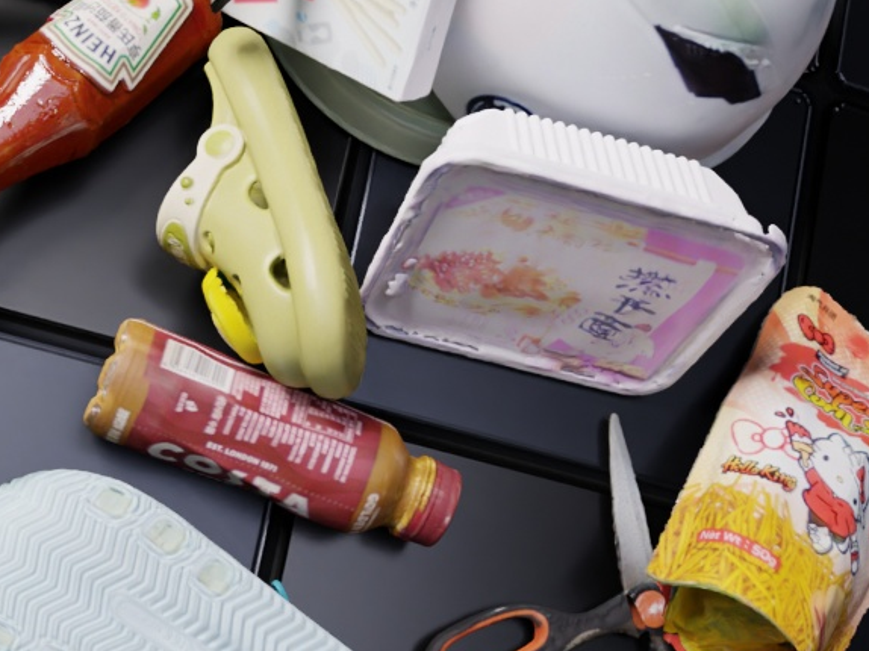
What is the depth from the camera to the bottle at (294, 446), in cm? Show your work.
Edge pixels: (101, 370), (454, 515)
True size across the line of sight ~ 17.8 cm
Apparent size = sqrt((454 - 101)**2 + (515 - 370)**2) = 382 px
Focal length ~ 1390 px
Depth = focal length * true size / apparent size = 1390 * 17.8 / 382 = 64.8 cm
